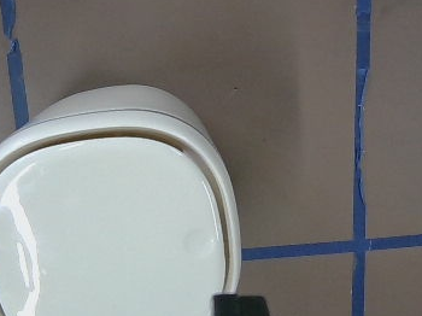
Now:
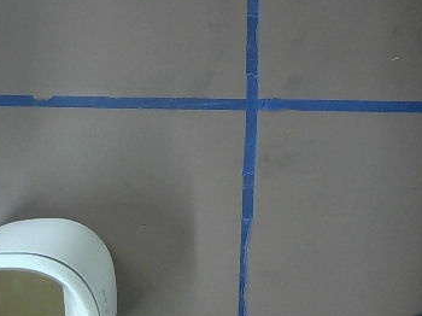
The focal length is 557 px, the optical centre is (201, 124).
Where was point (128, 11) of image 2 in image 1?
out of view
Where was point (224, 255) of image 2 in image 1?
[336, 117]
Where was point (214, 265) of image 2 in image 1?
[323, 131]
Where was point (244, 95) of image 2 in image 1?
out of view
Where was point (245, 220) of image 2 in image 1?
[360, 71]
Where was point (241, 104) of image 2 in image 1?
out of view
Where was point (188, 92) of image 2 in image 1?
out of view
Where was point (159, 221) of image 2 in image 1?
[255, 81]
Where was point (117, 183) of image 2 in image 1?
[200, 38]
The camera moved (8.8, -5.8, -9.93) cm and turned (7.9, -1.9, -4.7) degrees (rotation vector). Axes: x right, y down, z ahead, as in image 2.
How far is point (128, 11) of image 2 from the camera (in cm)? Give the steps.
In image 1: out of view, so can't triangulate
Depth ≈ 47.2 cm
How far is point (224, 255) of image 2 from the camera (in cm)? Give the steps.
In image 1: (336, 117)
Lens distortion: small
Corrected for the turn = (336, 117) rotated by (-7.9, 1.9, 4.7) degrees = (354, 206)
Disparity in x = 354 - 224 = 130 px
Pixels from centre = 354 - 201 = 153 px
Depth = (focal length * move right - pixels from centre * move ahead) / disparity = (557 * 8.8 - 153 * (-9.93)) / 130 = (4901.6 - (-1519.29)) / 130 = 6420.89 / 130 = 49.4 cm
